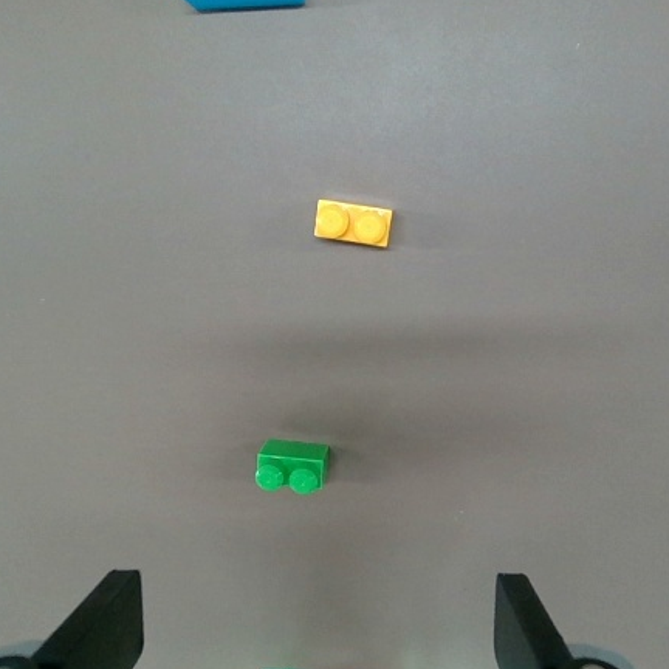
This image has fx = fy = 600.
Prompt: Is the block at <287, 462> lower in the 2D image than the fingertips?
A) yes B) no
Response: B

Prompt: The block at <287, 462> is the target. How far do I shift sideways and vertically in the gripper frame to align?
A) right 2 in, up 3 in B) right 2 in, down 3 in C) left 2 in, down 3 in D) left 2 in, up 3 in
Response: C

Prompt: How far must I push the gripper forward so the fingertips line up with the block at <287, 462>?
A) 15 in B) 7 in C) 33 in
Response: A

